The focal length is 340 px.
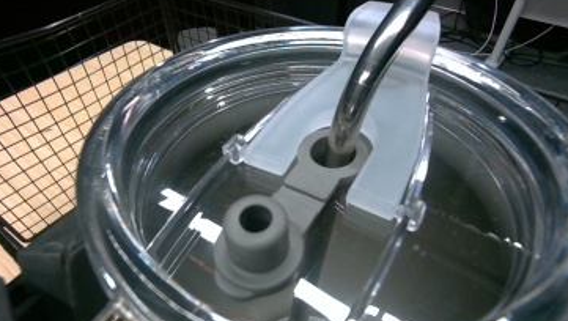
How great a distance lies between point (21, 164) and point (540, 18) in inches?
74.60

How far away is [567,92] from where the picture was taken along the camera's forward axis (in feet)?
5.044

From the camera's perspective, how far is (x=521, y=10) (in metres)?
1.467

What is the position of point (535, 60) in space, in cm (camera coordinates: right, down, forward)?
(128.4, -51.0, 173.2)

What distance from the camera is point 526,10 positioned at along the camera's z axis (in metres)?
1.497

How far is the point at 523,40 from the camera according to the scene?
5.613 feet

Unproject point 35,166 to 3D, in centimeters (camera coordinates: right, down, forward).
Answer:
(-26.8, 0.6, 36.6)

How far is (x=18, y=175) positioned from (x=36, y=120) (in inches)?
3.92

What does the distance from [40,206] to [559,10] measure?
74.95 inches

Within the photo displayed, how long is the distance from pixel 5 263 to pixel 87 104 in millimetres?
230

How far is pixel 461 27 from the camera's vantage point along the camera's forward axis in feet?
6.293

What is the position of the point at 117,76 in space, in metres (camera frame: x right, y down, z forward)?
(-0.238, -0.120, 0.489)

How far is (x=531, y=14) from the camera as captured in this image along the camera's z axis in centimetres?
149.3

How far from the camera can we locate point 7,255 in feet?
0.956

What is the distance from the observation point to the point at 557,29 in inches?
66.11

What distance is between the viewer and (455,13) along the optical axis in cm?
193.9
